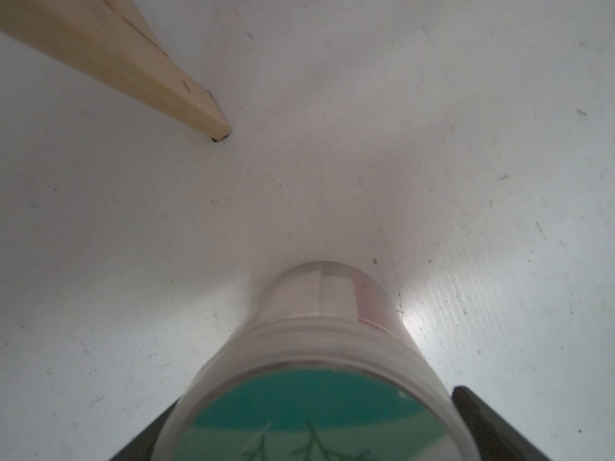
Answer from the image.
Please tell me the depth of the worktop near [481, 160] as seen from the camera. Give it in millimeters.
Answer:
Close to 122 millimeters.
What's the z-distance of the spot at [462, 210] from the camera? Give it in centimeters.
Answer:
12.5 centimeters or so.
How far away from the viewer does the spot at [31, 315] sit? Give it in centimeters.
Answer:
Maybe 14.5 centimeters.
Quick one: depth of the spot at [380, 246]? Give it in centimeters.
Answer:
I'd say 12.9 centimeters.
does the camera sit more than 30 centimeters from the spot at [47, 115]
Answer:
nope
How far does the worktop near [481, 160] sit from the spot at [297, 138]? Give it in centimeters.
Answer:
Estimated: 8.7 centimeters.
